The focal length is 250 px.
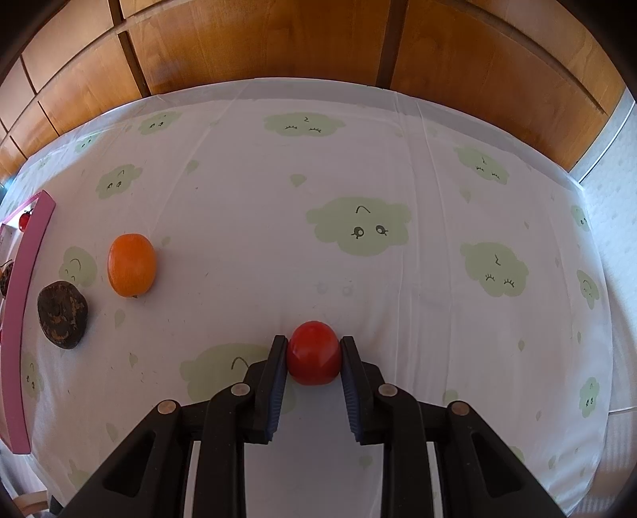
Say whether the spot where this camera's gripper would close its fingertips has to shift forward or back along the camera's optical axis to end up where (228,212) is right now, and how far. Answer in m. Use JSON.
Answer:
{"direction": "forward", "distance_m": 0.023}

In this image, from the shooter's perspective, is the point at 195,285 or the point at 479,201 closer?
the point at 195,285

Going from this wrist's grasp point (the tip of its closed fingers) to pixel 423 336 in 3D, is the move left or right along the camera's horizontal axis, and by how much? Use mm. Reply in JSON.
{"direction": "right", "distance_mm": 61}

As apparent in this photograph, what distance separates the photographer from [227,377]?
0.379 ft

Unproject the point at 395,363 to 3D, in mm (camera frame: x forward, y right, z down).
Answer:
(121, 44, 45)

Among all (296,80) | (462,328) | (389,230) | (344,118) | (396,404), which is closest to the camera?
(396,404)

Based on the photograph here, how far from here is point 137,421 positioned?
100 millimetres

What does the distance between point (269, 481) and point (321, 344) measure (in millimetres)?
83

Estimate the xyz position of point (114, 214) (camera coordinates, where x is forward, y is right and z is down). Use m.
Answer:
(0.154, -0.172, -0.055)

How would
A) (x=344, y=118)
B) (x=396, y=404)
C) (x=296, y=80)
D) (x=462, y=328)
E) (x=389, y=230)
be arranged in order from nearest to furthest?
(x=396, y=404) → (x=462, y=328) → (x=389, y=230) → (x=344, y=118) → (x=296, y=80)

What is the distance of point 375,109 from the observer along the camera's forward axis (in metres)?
0.205

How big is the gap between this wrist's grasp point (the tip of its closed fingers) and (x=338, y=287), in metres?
0.035

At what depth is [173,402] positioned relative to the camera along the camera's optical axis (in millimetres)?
66

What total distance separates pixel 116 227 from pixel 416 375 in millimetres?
239

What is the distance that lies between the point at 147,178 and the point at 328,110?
0.183m

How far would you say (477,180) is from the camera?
6.89 inches

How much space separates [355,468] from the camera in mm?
98

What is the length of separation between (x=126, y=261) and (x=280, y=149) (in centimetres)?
14.0

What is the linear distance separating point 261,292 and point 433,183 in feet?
0.504

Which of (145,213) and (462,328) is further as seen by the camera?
(145,213)

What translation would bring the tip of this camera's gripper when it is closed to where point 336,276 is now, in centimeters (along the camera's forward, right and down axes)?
(0.8, 1.2, -3.8)

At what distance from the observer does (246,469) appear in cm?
9.6

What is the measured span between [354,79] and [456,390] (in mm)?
349

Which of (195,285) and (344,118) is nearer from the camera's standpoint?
(195,285)

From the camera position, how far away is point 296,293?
13.4 centimetres

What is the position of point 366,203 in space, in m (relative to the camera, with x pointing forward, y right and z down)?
(0.157, 0.036, -0.050)

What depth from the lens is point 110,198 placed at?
0.162m
